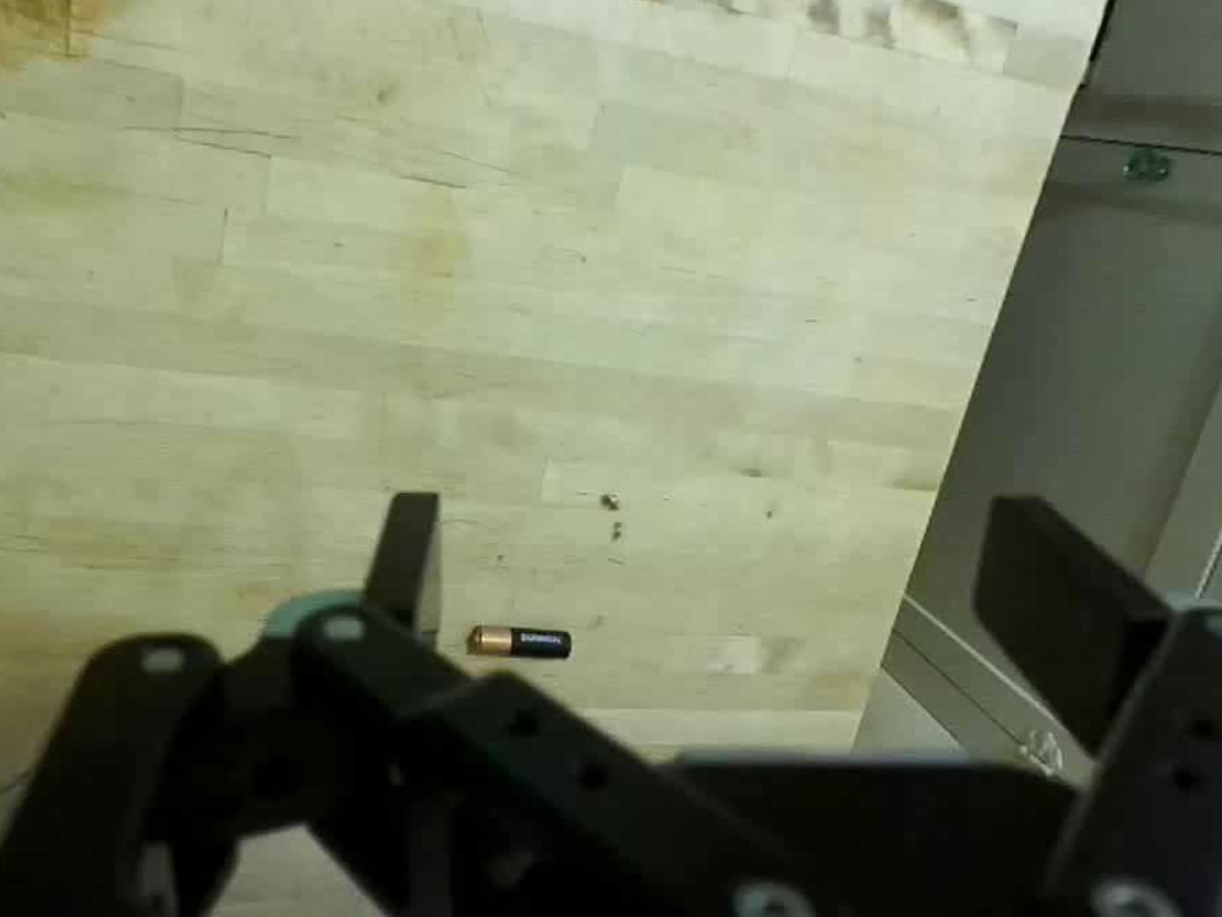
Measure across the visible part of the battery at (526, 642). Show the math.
Real size ≈ 5.3 cm
Edges: (466, 639), (571, 645)
Apparent size = sqrt((571 - 466)^2 + (645 - 639)^2) = 105 px
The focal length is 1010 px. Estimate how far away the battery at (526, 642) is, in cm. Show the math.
Distance from the camera = focal length * real size / apparent size = 1010 * 5.3 / 105 = 51.0 cm
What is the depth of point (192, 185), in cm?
39.6
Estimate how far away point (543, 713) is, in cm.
9.3
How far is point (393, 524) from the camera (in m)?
0.144
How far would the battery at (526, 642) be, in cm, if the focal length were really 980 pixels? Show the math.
Distance from the camera = focal length * real size / apparent size = 980 * 5.3 / 105 = 49.5 cm
